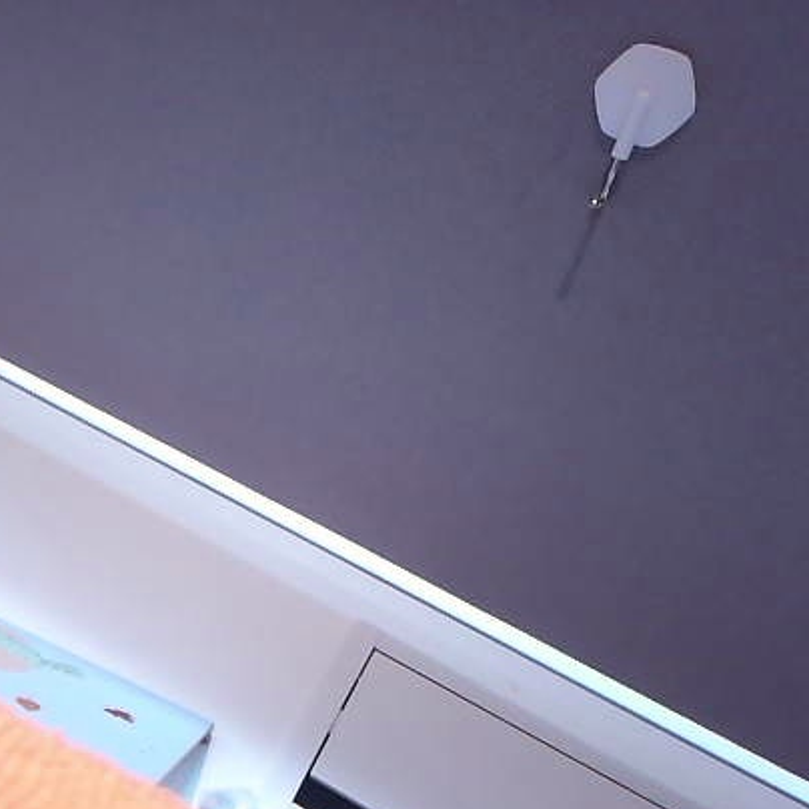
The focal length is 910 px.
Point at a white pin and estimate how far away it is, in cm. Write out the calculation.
Location: (643, 97)
Endpoints: (595, 83), (655, 145)
Size in pixels = sqrt((655 - 595)^2 + (145 - 83)^2) = 86 px
True size ≈ 2.8 cm
Depth = focal length * true size / size in pixels = 910 * 2.8 / 86 = 29.6 cm
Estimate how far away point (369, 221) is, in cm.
35.2
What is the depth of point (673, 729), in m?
0.425
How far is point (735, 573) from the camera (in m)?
0.365
